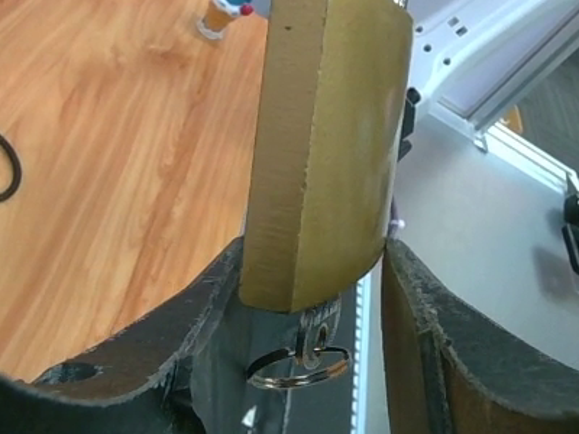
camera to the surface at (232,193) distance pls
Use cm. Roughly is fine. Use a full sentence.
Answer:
The depth of the surface at (232,193) is 54 centimetres.
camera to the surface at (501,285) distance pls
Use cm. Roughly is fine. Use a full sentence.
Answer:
The depth of the surface at (501,285) is 67 centimetres.
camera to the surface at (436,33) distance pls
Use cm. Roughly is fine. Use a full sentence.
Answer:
The depth of the surface at (436,33) is 47 centimetres.
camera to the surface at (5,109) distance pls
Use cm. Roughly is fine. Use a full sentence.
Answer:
The depth of the surface at (5,109) is 47 centimetres.
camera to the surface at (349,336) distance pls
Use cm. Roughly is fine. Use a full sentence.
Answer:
The depth of the surface at (349,336) is 51 centimetres.
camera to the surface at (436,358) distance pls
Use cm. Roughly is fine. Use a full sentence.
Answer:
The depth of the surface at (436,358) is 8 centimetres.
